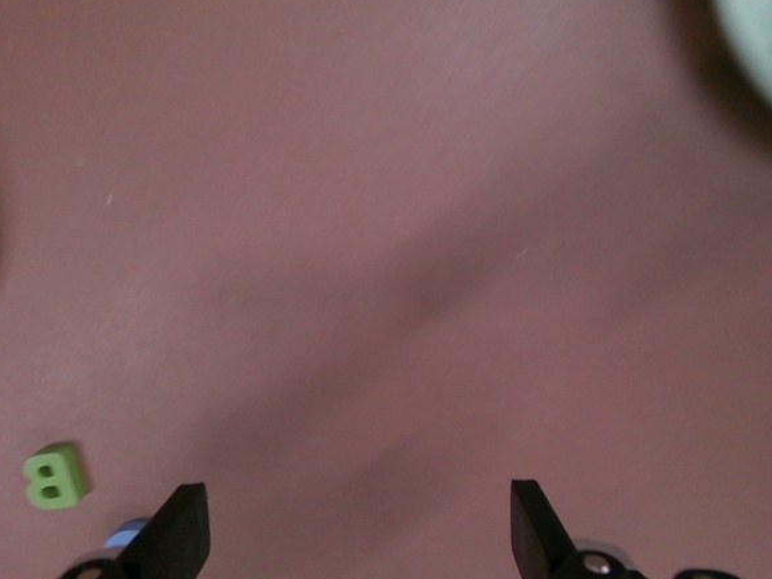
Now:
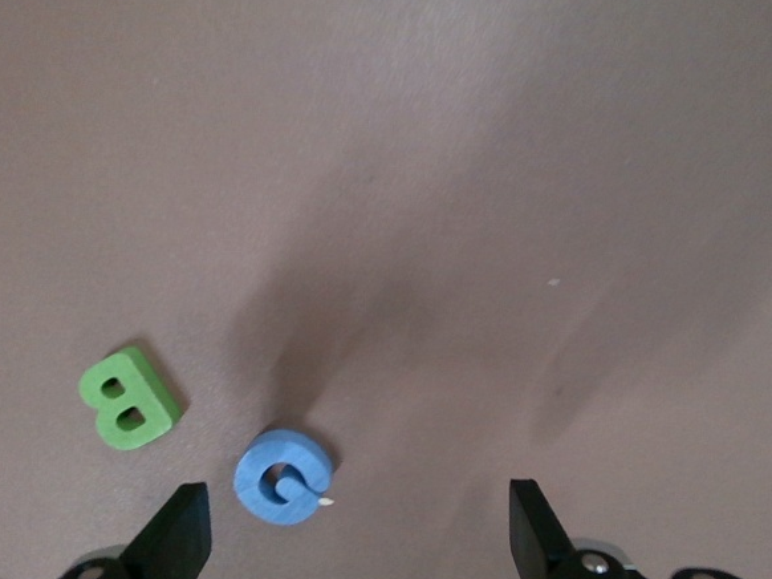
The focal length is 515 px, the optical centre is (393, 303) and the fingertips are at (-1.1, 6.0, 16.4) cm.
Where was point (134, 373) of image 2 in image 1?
[61, 464]
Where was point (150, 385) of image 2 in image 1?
[70, 472]
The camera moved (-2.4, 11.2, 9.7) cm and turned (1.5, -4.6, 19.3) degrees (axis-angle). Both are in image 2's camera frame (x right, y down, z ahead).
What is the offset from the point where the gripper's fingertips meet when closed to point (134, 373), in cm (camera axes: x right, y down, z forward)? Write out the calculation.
Match in image 1: (61, 464)
Lens distortion: small
Corrected for the turn = (61, 464) rotated by (-1.5, 4.6, -19.3) degrees = (183, 563)
Shift in y = 563 − 373 = 190 px
Pixels from centre = 563 − 303 = 260 px
Depth = (focal length × move down − pixels from centre × move ahead) ÷ shift = (515 × 11.2 − 260 × 9.7) ÷ 190 = (5768 − 2522) ÷ 190 = 3246 ÷ 190 = 17.1 cm
Right of the camera = (x − centre x) × depth ÷ focal length = (134 − 393) × 17.1 ÷ 515 = -8.6 cm
Down from the camera = (y − centre y) × depth ÷ focal length = (373 − 303) × 17.1 ÷ 515 = 2.3 cm
Offset = (right, down, depth) − fingertips = (-8.6, 2.3, 17.1) − (-1.1, 6.0, 16.4) = (-7.5, -3.7, 0.7) cm
Between the fingers? no
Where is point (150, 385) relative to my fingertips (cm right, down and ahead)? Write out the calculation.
Match in image 1: (70, 472)
Lens distortion: small
Corrected for the turn = (70, 472) rotated by (-1.5, 4.6, -19.3) degrees = (194, 568)
Shift in y = 568 − 385 = 183 px
Pixels from centre = 568 − 303 = 265 px
Depth = (focal length × move down − pixels from centre × move ahead) ÷ shift = (515 × 11.2 − 265 × 9.7) ÷ 183 = (5768 − 2570.5) ÷ 183 = 3197.5 ÷ 183 = 17.5 cm
Right of the camera = (x − centre x) × depth ÷ focal length = (150 − 393) × 17.5 ÷ 515 = -8.3 cm
Down from the camera = (y − centre y) × depth ÷ focal length = (385 − 303) × 17.5 ÷ 515 = 2.8 cm
Offset = (right, down, depth) − fingertips = (-8.3, 2.8, 17.5) − (-1.1, 6.0, 16.4) = (-7.2, -3.2, 1.1) cm
Between the fingers? no
